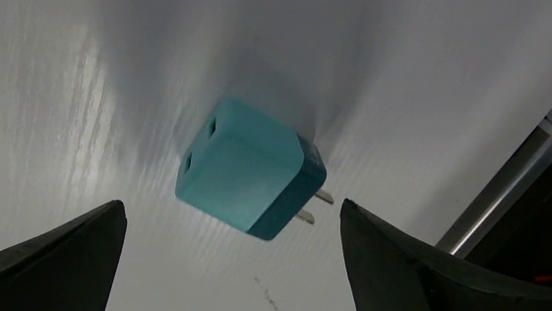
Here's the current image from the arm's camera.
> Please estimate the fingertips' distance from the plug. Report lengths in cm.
Something like 2.3 cm.
